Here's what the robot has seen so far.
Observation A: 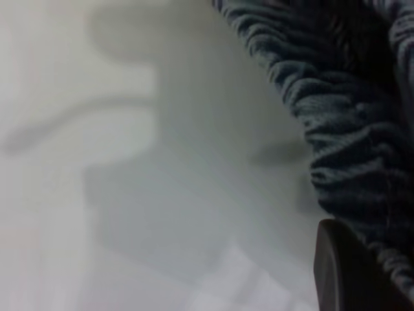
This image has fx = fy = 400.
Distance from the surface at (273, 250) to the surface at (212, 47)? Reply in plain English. The 3D distance between the surface at (212, 47) and the surface at (273, 250) comes to 0.115 meters.
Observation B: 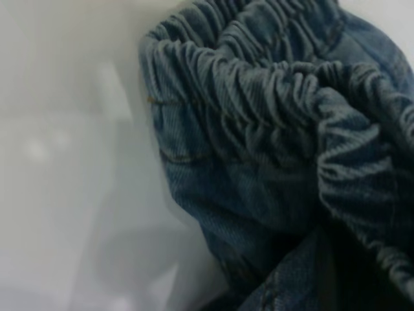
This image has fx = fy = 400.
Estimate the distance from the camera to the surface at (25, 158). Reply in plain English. Looking through the camera, the surface at (25, 158) is about 0.136 meters away.
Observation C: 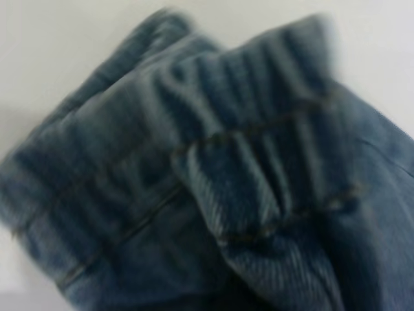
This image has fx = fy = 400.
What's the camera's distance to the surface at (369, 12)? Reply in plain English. The surface at (369, 12) appears at a camera distance of 0.257 meters.
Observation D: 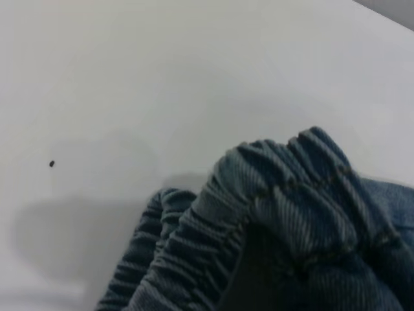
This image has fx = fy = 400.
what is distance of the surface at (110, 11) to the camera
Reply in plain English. The surface at (110, 11) lies at roughly 0.201 meters from the camera.
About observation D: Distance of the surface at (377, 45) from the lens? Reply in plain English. The surface at (377, 45) appears at a camera distance of 0.255 meters.
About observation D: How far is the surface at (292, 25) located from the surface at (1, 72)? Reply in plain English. The vector from the surface at (292, 25) to the surface at (1, 72) has a length of 0.159 meters.
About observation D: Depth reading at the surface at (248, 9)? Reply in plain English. Relative to the camera, the surface at (248, 9) sits at a depth of 0.232 meters.
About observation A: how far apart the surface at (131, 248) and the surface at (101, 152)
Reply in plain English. The surface at (131, 248) and the surface at (101, 152) are 0.053 meters apart.
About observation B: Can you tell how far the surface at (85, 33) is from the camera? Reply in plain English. The surface at (85, 33) appears at a camera distance of 0.145 meters.
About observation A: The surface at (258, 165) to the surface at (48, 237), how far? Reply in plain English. The actual distance between the surface at (258, 165) and the surface at (48, 237) is close to 0.114 meters.
